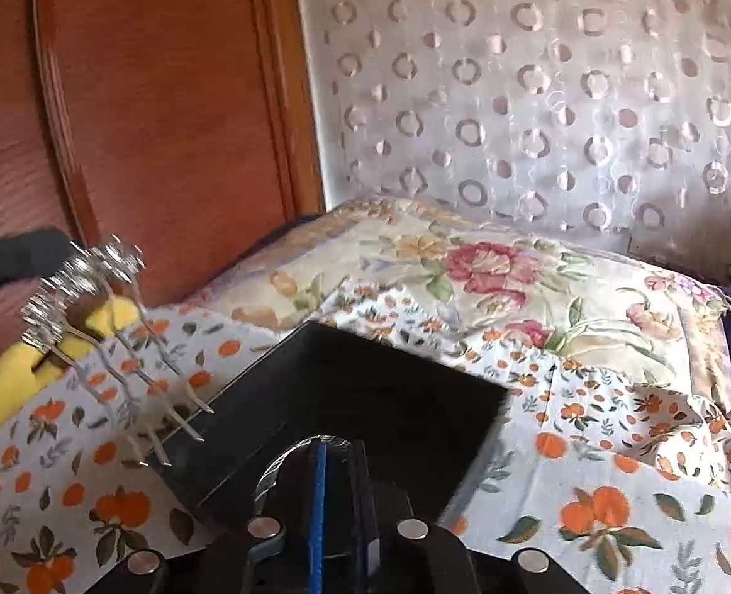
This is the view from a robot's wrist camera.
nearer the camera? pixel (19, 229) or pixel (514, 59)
I'd say pixel (19, 229).

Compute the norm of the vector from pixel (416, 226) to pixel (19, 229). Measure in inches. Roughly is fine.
That's roughly 43 in.

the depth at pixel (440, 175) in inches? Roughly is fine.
Approximately 78 in.

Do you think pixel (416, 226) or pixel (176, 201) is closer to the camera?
Pixel (176, 201) is in front.

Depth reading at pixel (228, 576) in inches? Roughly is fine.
Its depth is about 2 in.

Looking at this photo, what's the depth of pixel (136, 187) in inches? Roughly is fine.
About 31 in from the camera.

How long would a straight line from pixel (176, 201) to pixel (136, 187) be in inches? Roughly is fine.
Around 5 in.

